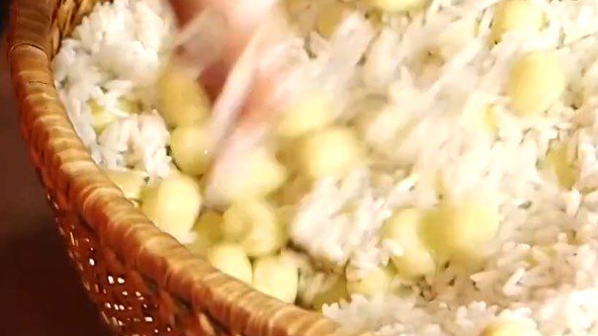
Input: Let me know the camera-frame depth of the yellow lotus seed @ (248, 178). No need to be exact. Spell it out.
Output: Thirty-two centimetres
